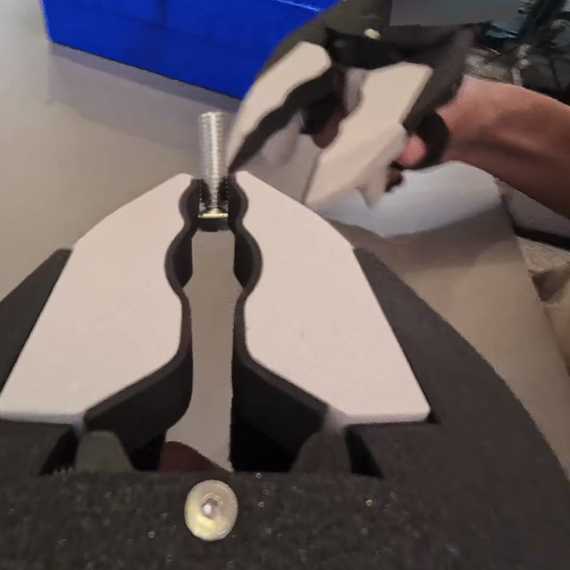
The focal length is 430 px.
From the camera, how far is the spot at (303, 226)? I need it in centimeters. 10.3 cm from the camera.
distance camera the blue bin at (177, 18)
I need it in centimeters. Close to 34.3 cm.
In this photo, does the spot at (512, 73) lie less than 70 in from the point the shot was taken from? no
